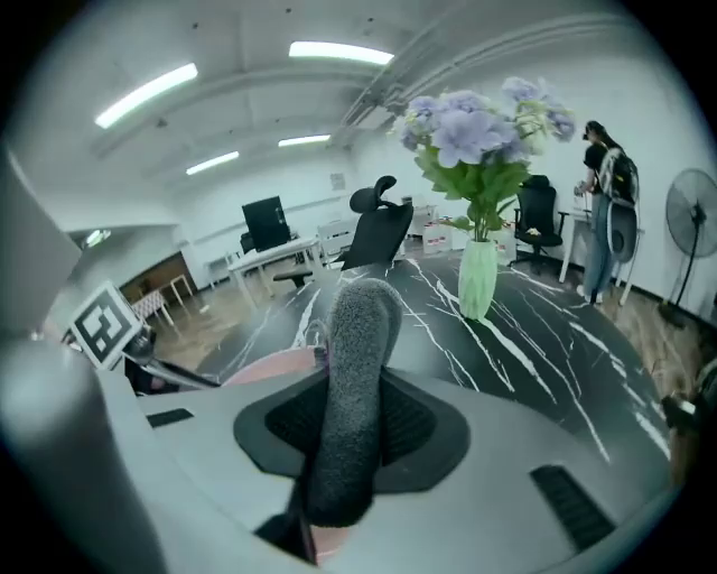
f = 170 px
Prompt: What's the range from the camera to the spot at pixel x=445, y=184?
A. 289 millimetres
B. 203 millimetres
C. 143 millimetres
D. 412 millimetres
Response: C.

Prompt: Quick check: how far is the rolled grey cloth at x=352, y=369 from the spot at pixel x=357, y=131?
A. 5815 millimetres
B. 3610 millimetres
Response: A.

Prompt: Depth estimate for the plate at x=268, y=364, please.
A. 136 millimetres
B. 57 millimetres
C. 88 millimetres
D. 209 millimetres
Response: D.

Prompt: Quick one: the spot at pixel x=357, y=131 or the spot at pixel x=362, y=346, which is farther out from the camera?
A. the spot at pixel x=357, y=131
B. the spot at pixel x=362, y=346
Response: A.

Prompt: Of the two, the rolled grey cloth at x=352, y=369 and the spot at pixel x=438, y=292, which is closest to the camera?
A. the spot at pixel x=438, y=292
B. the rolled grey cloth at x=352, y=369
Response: B.

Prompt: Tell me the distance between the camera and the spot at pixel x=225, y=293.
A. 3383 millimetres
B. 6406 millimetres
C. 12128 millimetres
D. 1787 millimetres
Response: A.

